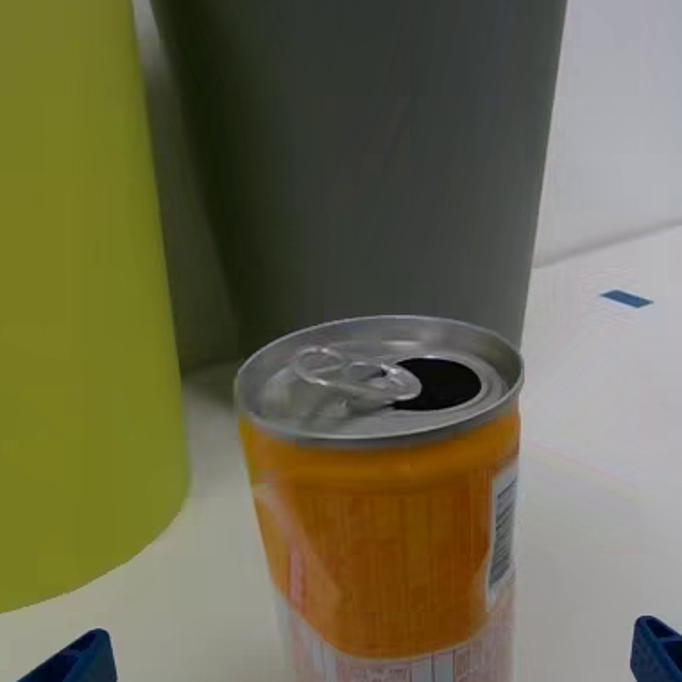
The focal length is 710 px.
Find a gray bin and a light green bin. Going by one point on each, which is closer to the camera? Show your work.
Gray bin: pixel (375, 119), depth ≈ 27.7 cm
Light green bin: pixel (40, 242), depth ≈ 22.0 cm
Compare the depths: 22.0 < 27.7
Closer: light green bin
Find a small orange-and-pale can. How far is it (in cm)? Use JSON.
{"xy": [392, 600], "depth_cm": 12.0}
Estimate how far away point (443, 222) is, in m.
0.308
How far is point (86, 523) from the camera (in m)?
0.272
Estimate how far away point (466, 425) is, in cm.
10.8
